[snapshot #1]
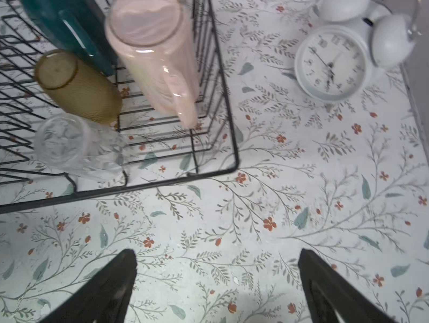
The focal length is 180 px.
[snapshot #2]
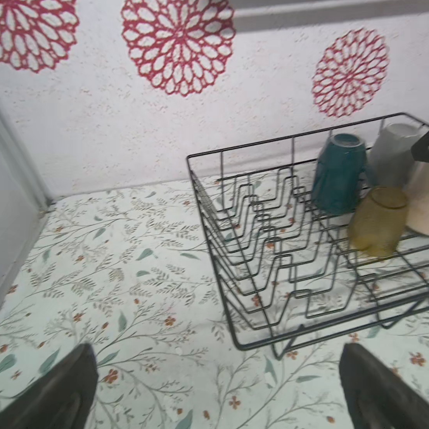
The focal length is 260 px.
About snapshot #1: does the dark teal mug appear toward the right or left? Left
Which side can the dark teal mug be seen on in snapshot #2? Right
